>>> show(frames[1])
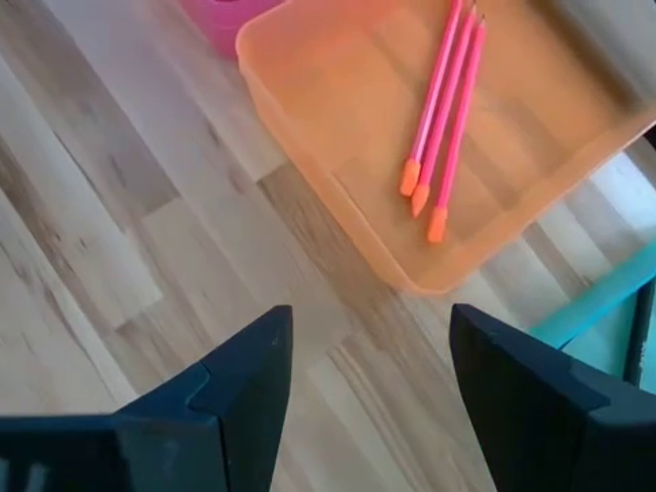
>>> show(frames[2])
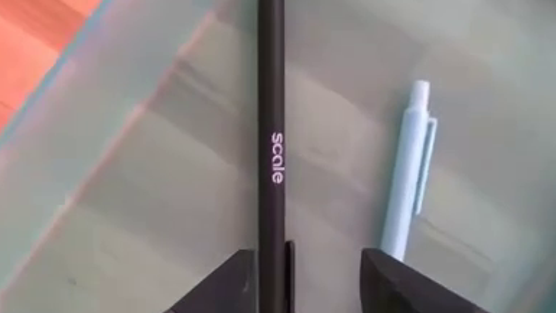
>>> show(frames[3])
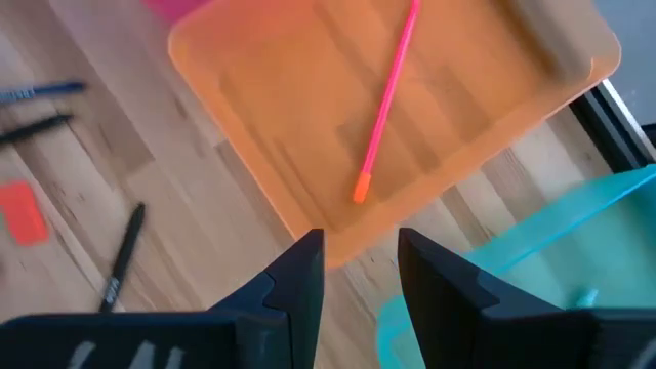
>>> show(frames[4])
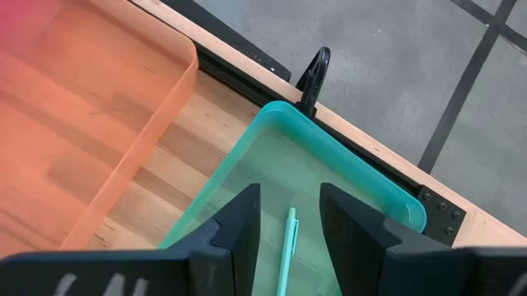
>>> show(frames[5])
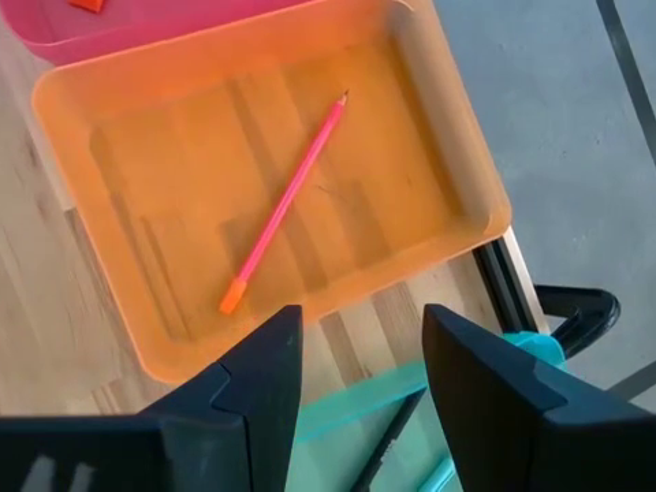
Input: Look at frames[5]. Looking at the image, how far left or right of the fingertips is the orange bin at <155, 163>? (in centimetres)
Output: Left by 13.3cm.
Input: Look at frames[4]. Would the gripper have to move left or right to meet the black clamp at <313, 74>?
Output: Right.
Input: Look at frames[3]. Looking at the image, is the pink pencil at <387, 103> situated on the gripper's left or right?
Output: Right.
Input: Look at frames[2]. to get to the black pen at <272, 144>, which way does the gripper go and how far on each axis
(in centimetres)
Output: Left by 1.0cm, then up by 1.0cm, then forward by 7.3cm.
